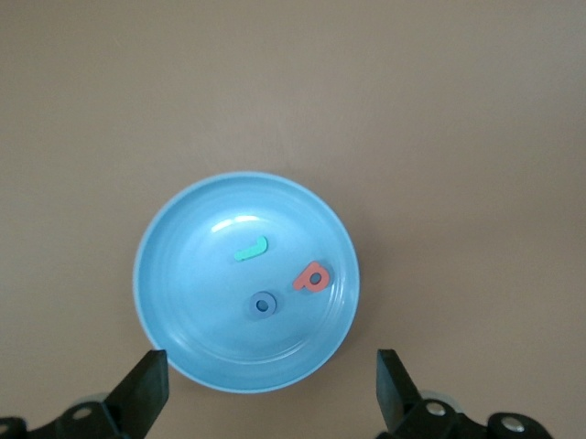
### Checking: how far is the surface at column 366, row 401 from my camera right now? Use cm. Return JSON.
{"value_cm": 34.5}

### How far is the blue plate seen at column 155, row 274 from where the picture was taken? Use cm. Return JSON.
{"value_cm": 31.6}

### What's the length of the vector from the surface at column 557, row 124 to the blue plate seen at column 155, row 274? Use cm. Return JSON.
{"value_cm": 40.3}

